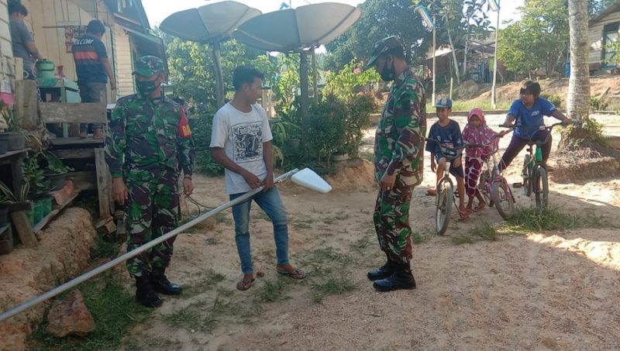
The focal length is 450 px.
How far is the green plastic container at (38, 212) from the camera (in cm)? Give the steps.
Edge pixels: (38, 200), (38, 222)
True size ≈ 19.4 cm
Apparent size = 222 - 200 = 22 px
Distance from the camera = focal length · true size / apparent size = 450 · 19.4 / 22 = 396.8 cm
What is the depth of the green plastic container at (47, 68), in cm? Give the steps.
Edge pixels: (36, 68), (55, 68)
True size ≈ 24.0 cm
Apparent size = 55 - 36 = 19 px
Distance from the camera = focal length · true size / apparent size = 450 · 24.0 / 19 = 568.4 cm
